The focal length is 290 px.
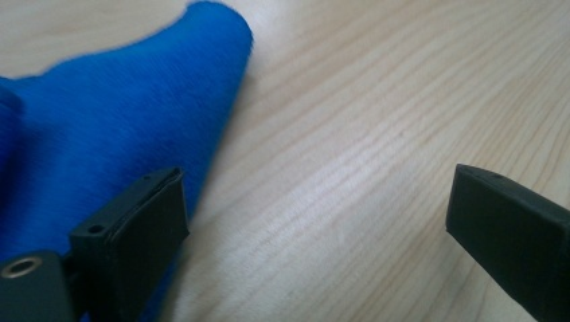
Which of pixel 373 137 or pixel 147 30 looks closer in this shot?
pixel 373 137

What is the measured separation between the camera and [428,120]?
131 mm

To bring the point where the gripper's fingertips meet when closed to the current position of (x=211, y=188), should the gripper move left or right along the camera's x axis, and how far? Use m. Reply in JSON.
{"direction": "left", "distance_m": 0.039}

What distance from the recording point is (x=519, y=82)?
14.1cm

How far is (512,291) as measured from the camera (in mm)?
70

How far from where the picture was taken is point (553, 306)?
2.38 inches

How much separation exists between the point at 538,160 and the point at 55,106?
0.616 feet

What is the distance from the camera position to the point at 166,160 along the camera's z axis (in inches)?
3.73

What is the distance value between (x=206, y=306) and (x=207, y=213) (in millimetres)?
32

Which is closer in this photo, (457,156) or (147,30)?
(457,156)

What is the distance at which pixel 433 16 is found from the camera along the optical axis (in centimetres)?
16.5

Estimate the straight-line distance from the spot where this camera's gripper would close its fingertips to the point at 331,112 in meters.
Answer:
0.04

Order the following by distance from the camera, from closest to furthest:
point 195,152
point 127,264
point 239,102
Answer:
point 127,264 < point 195,152 < point 239,102

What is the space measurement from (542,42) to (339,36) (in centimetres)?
10.8

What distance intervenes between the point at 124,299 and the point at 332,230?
7.0cm

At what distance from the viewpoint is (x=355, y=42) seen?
0.15 meters

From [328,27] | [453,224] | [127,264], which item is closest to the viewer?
[127,264]

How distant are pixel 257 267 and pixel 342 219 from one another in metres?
0.04

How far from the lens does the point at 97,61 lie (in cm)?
11.7

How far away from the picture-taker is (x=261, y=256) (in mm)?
104

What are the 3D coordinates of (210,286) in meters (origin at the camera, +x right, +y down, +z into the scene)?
(-0.026, 0.043, 0.099)

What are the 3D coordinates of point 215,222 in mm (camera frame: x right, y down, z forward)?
(-26, 23, 110)

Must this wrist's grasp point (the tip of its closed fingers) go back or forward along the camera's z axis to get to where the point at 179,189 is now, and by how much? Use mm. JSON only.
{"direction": "back", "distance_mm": 31}

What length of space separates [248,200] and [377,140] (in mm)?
61

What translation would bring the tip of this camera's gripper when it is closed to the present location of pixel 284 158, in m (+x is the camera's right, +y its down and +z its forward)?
(-0.010, -0.008, 0.009)

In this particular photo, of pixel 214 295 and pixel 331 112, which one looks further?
pixel 331 112

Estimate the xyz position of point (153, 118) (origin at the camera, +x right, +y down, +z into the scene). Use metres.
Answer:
(-0.049, -0.016, 0.109)
